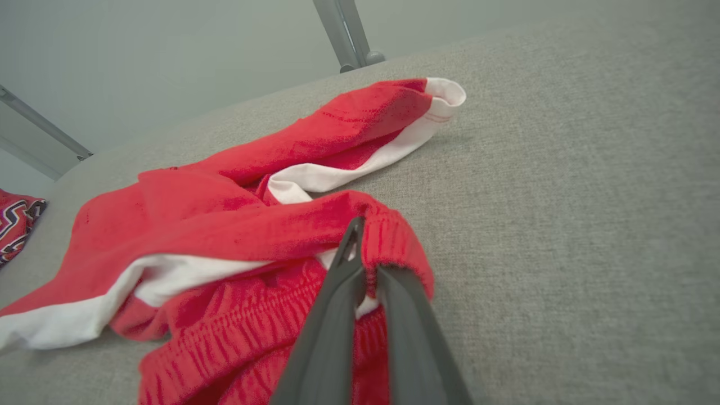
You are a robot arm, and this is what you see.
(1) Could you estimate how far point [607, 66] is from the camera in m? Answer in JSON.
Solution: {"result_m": 0.166}
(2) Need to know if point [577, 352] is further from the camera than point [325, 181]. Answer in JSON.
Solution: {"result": false}
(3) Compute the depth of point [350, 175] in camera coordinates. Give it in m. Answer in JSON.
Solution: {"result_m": 0.166}
